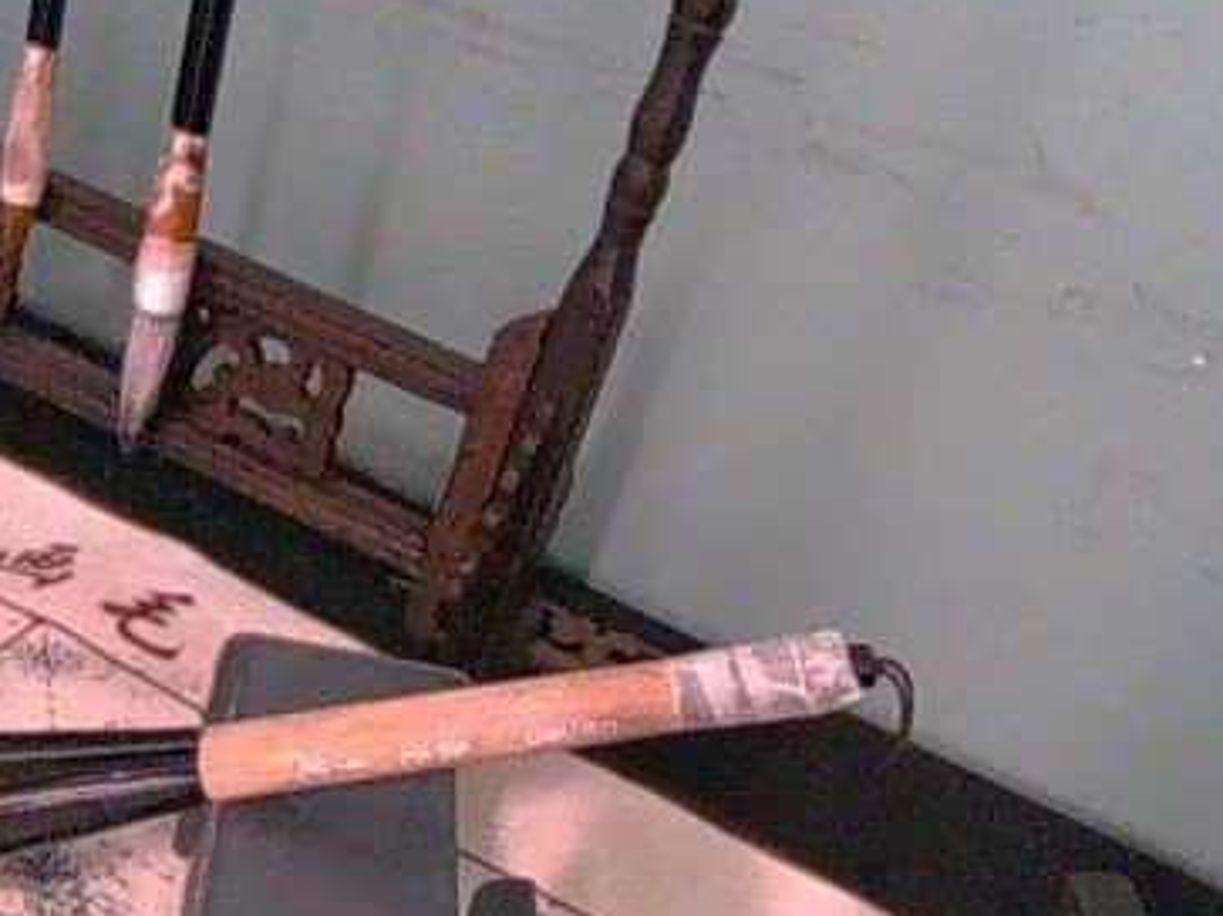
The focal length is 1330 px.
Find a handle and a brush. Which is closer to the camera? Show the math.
Handle: pixel (769, 681), depth: about 23.1 cm
Brush: pixel (163, 271), depth: about 30.9 cm
Depths: 23.1 < 30.9
Closer to the camera: handle
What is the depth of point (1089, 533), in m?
0.412
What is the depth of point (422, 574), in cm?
32.3
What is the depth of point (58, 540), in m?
0.372
